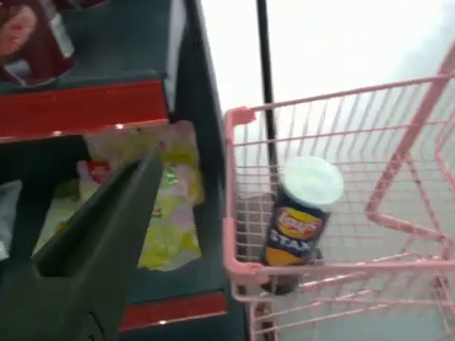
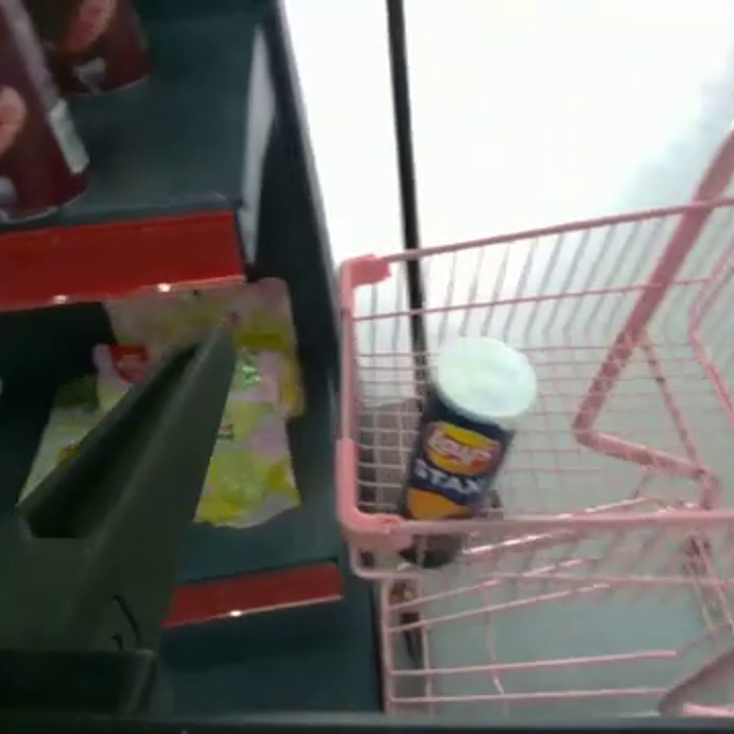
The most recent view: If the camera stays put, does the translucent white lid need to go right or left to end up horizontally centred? left
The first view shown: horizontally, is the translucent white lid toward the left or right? right
